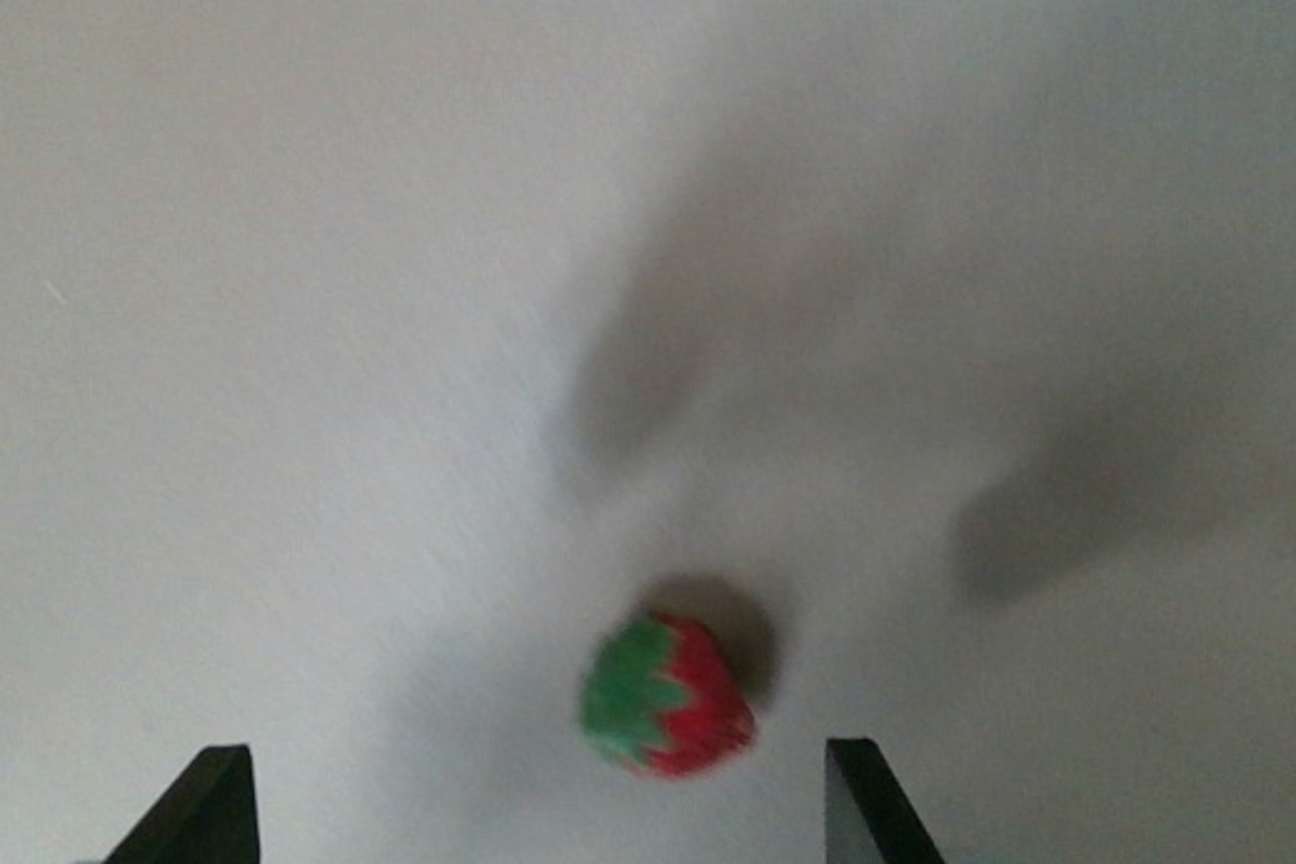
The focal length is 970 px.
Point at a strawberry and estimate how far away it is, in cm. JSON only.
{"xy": [667, 712], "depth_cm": 18.3}
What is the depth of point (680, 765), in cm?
18.6
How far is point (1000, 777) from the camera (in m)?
0.186
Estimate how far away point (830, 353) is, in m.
0.167
